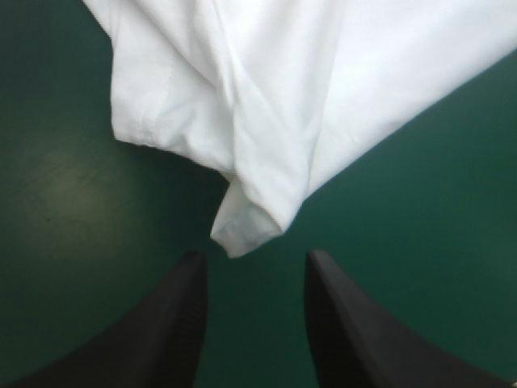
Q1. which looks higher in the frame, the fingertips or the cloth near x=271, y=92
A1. the cloth near x=271, y=92

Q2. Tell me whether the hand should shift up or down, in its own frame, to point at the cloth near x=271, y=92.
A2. up

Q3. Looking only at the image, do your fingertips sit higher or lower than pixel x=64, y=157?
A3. lower

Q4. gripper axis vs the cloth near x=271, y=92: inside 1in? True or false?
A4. false

